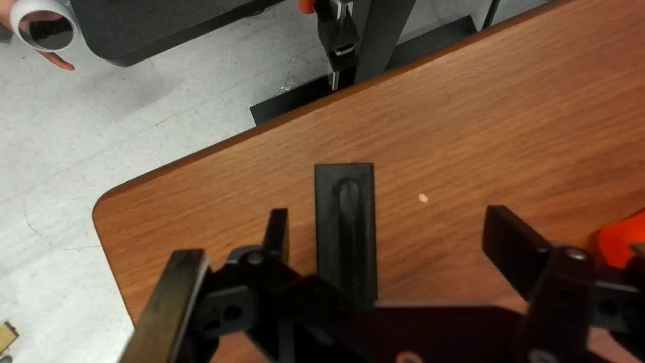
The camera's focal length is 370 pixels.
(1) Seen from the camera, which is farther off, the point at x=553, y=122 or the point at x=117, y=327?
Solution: the point at x=117, y=327
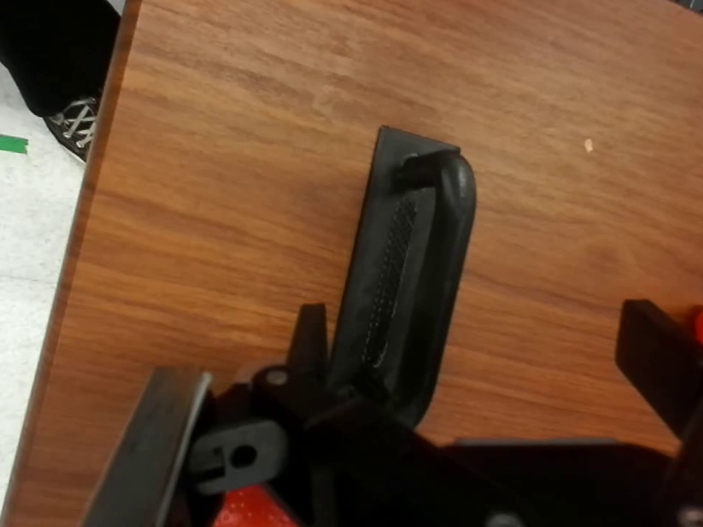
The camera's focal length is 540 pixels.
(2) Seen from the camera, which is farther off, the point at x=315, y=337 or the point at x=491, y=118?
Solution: the point at x=491, y=118
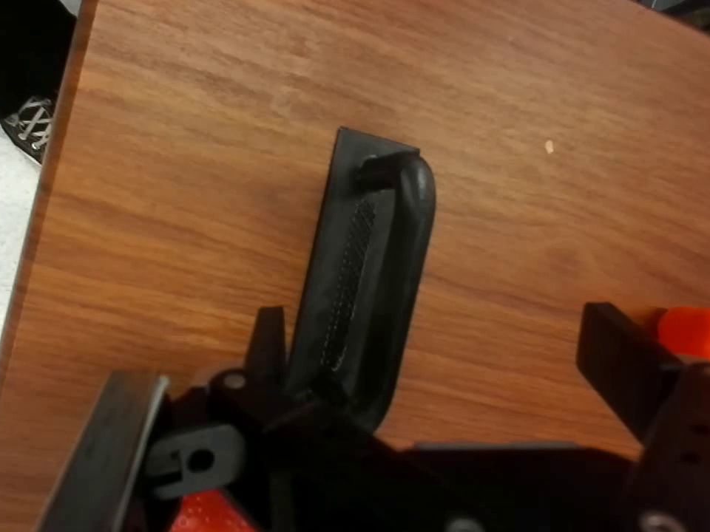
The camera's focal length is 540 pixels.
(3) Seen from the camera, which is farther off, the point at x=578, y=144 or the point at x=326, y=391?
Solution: the point at x=578, y=144
